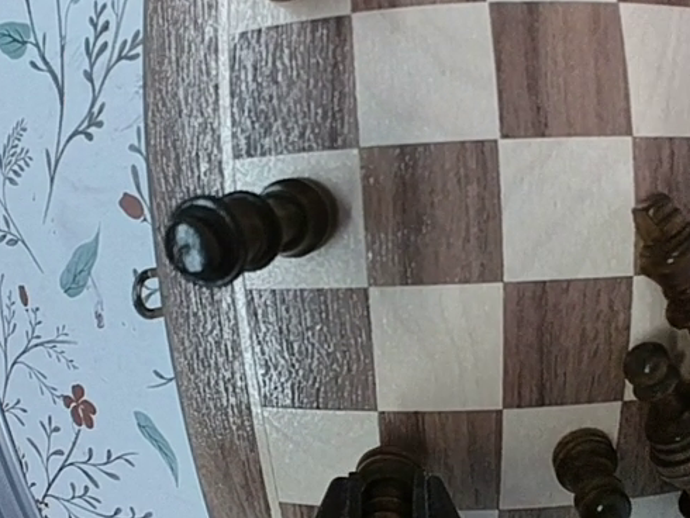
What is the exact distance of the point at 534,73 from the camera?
9.0cm

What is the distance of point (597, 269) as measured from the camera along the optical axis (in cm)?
9.4

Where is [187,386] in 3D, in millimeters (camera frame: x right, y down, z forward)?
(-42, 34, 121)

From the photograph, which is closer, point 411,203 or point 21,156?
point 411,203

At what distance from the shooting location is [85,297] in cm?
15.5

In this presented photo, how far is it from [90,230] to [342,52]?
0.350 feet

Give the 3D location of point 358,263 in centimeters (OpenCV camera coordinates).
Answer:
(0.3, 0.1, 10.6)

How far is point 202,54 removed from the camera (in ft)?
0.347

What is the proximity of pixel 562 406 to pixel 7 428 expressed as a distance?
0.231m

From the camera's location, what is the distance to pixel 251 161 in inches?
4.23

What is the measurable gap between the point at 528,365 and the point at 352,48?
0.264 ft

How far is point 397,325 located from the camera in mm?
106

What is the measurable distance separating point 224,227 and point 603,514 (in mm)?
88

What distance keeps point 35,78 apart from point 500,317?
0.177m

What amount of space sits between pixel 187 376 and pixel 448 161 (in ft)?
0.279

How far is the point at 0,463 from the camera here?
0.189m

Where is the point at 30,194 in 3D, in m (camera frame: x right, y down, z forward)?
(-0.119, -0.023, 0.154)

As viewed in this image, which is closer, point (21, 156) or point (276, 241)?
point (276, 241)

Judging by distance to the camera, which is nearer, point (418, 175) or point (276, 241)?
point (276, 241)

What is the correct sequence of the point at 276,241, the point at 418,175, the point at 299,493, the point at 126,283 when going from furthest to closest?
the point at 126,283
the point at 299,493
the point at 418,175
the point at 276,241

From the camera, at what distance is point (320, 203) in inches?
3.79

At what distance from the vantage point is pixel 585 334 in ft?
0.317

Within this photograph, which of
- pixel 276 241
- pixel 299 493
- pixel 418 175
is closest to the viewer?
pixel 276 241
